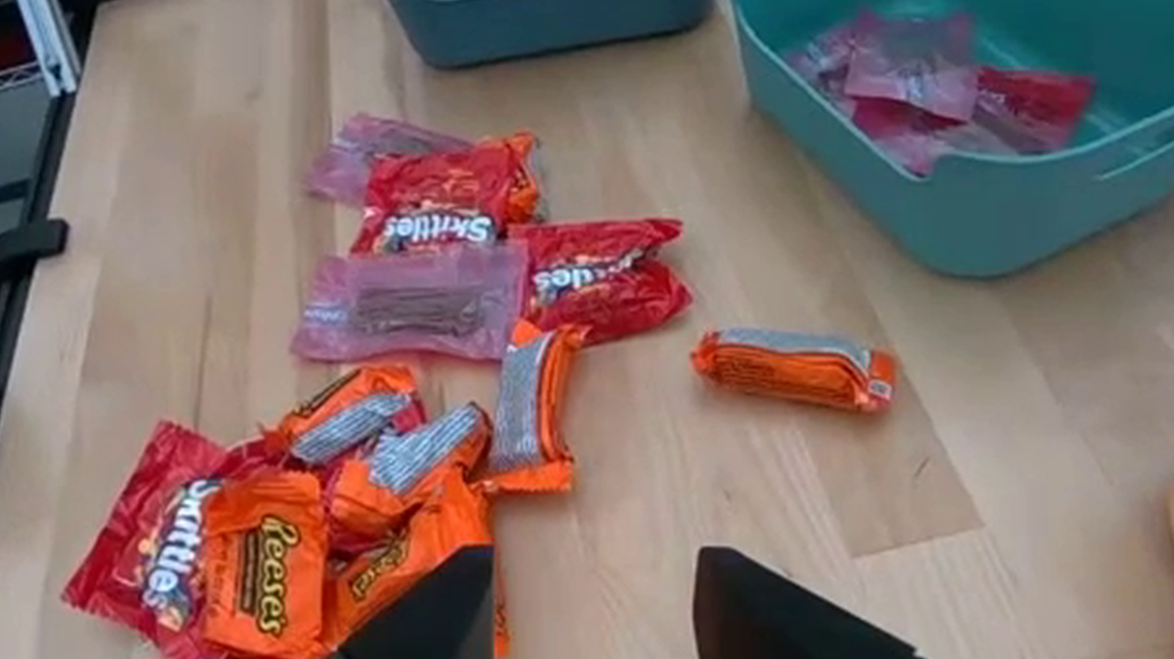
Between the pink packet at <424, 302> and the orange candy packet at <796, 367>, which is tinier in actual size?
the orange candy packet
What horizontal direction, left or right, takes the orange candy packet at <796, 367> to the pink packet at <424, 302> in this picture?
left
